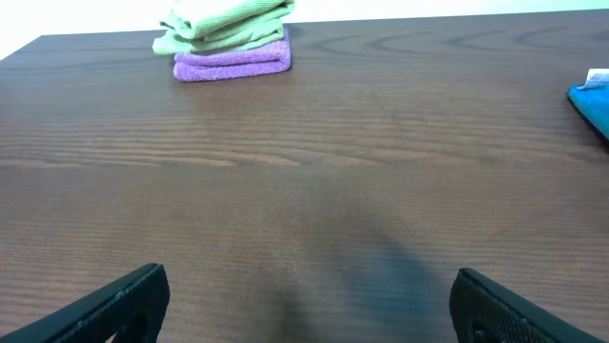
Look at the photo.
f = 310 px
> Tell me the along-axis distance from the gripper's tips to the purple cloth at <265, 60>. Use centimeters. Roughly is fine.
Around 36 centimeters.
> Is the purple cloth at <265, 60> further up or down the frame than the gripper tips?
Up.
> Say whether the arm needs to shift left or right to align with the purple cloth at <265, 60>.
Left.
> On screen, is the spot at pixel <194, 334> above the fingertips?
No.
